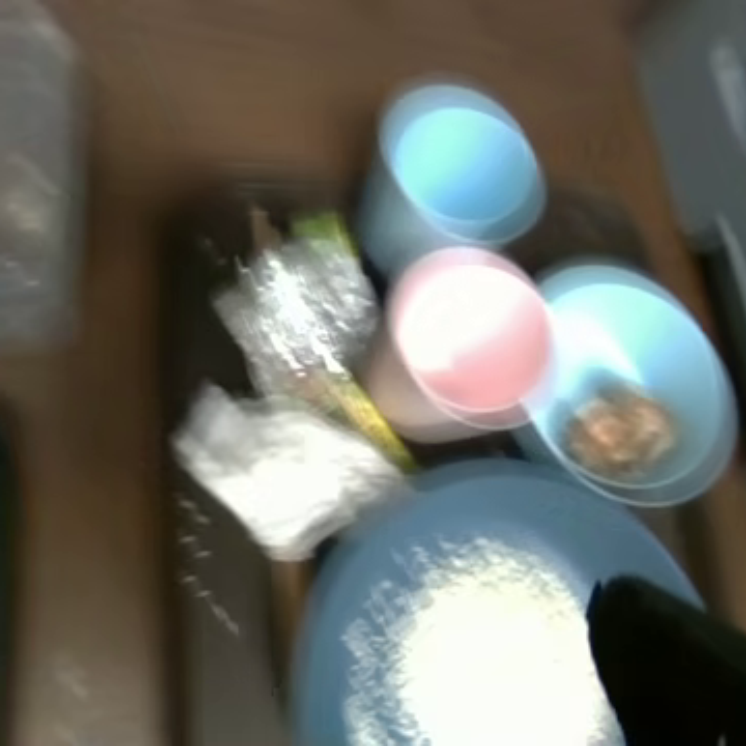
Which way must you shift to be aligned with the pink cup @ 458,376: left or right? Right.
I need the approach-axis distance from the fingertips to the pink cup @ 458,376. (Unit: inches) 7.7 inches.
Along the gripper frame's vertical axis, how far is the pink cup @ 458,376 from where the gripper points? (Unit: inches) Down: 2.3 inches.
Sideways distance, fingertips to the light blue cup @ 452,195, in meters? Right: 0.095 meters.
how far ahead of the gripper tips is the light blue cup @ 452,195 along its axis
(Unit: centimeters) 30.1 centimeters.
